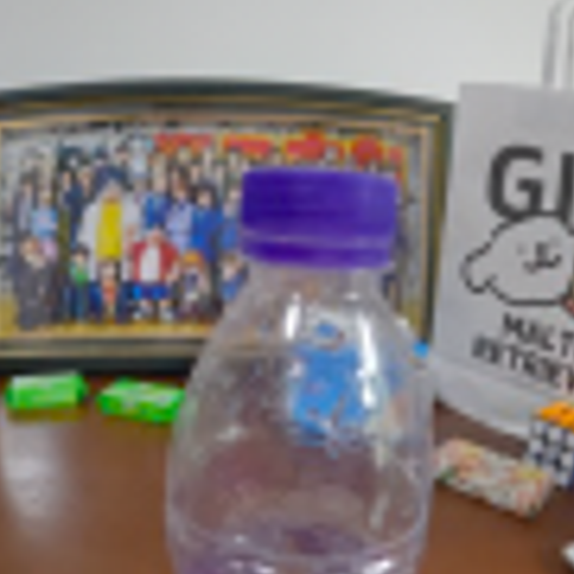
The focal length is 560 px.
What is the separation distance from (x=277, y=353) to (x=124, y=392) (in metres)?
0.468

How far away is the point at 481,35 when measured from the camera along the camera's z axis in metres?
0.729

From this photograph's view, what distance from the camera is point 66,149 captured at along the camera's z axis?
24.24 inches

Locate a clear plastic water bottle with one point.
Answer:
(296, 526)

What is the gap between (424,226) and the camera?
2.213 ft

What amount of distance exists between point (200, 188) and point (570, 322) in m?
0.423

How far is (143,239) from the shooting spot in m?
0.627

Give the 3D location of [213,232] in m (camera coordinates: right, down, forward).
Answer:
(-0.084, -0.064, 0.640)

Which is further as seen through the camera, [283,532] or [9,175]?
[9,175]

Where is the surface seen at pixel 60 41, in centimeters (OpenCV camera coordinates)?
(-29.1, -33.2, 63.6)

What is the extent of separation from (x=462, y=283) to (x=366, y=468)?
1.624 feet

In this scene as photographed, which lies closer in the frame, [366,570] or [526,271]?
[366,570]

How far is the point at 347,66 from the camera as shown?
70.8 cm

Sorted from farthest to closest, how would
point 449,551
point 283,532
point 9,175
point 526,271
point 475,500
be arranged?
1. point 9,175
2. point 526,271
3. point 475,500
4. point 449,551
5. point 283,532

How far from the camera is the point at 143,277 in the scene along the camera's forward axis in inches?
24.70

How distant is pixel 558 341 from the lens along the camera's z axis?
0.478 meters

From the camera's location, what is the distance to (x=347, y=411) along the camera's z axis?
9.2cm

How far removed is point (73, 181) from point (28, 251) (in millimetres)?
97
